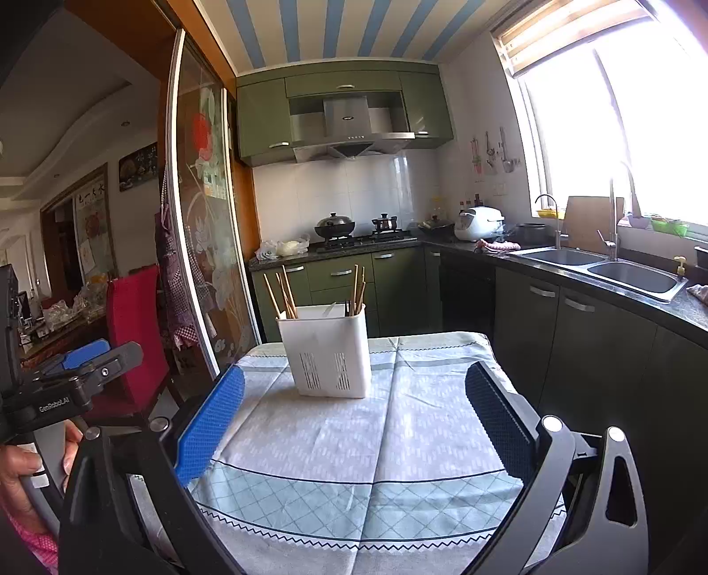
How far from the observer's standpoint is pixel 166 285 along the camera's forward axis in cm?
115.3

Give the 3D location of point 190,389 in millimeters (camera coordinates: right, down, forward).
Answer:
(-1233, 747, 1732)

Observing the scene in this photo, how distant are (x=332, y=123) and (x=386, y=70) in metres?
0.69

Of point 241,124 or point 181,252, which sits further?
point 241,124

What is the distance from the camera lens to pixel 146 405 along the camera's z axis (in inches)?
35.53

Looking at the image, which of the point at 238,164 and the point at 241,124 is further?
the point at 238,164

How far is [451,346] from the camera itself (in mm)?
577

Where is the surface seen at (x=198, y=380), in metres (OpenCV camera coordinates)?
(-1.229, 0.705, 1.851)

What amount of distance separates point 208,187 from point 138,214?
1723 millimetres

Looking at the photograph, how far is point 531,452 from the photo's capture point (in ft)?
0.19

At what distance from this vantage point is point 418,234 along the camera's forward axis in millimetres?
2136

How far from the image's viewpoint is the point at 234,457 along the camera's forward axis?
326 millimetres

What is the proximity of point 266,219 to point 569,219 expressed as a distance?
2.28 m

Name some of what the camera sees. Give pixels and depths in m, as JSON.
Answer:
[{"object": "patterned cloth", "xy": [354, 442], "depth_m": 0.349}, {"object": "white slotted utensil holder", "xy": [330, 354], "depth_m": 0.432}, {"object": "red chair", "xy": [137, 327], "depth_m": 0.917}]

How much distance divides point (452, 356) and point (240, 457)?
444mm

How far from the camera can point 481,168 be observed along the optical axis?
70.06 inches

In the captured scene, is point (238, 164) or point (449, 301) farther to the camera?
point (238, 164)

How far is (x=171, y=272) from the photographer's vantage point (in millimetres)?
1127
